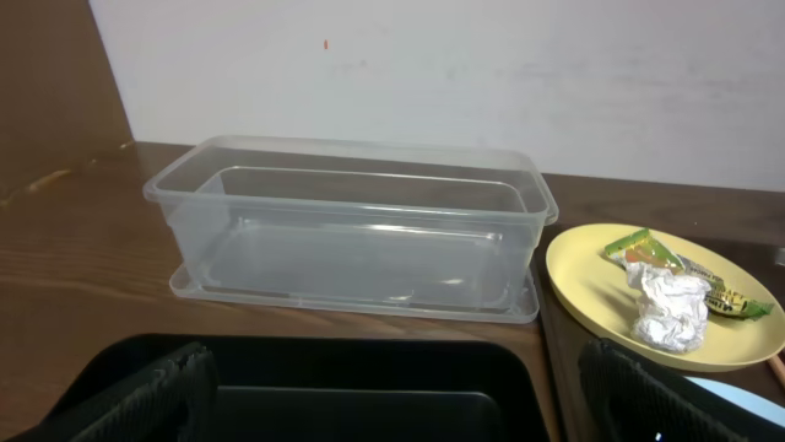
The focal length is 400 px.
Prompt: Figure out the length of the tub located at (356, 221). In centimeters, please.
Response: 29.0 centimeters, roughly.

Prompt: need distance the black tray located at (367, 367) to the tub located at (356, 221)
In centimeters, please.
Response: They're about 10.8 centimeters apart.

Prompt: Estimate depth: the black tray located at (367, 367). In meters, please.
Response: 0.267 meters, roughly.

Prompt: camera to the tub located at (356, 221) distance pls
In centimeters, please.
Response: I'd say 31.1 centimeters.

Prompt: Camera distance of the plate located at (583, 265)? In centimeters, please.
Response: Approximately 39.3 centimeters.

